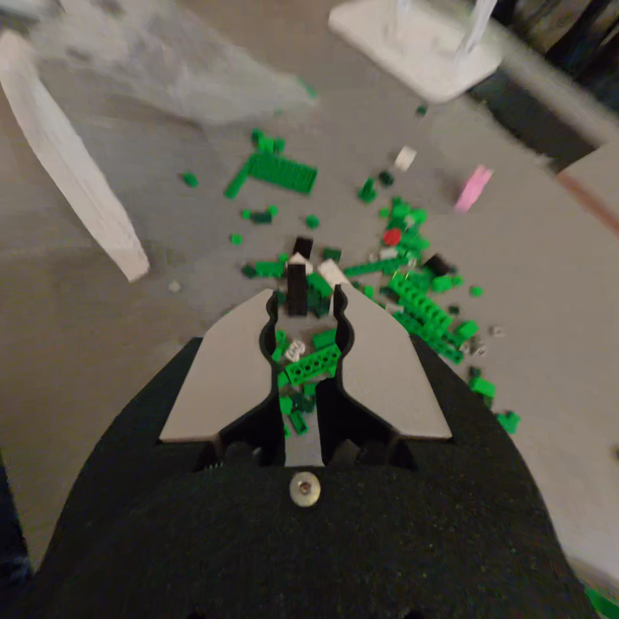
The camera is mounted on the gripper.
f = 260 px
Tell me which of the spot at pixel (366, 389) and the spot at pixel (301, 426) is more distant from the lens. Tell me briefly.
Probably the spot at pixel (301, 426).
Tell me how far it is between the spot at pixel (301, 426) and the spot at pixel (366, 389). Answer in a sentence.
They're about 5.4 inches apart.
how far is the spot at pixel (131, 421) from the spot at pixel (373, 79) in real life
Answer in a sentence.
They're about 17.9 inches apart.
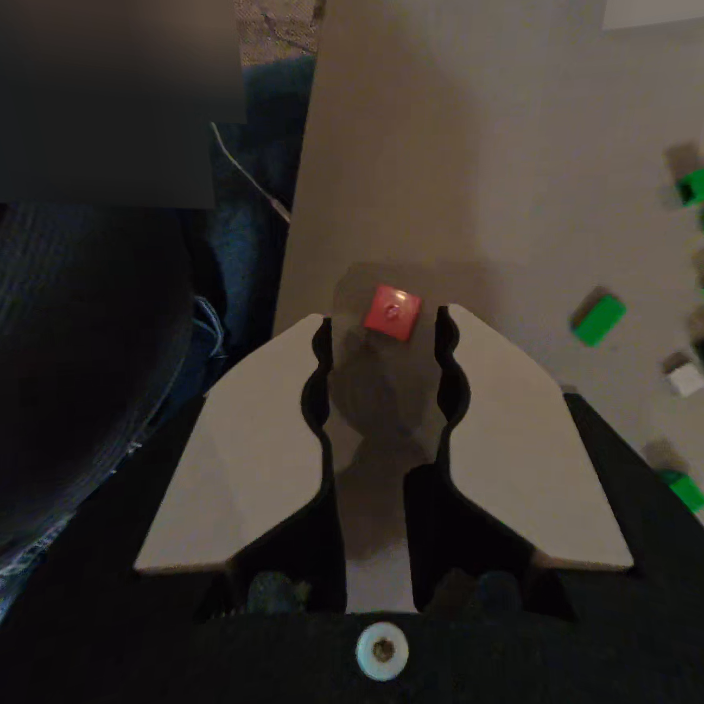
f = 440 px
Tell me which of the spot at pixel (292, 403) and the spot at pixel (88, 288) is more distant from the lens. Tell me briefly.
Probably the spot at pixel (88, 288).
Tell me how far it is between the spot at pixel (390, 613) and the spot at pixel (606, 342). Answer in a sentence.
They're about 4.7 inches apart.
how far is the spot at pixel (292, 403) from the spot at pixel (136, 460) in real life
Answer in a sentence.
They're about 1.2 inches apart.
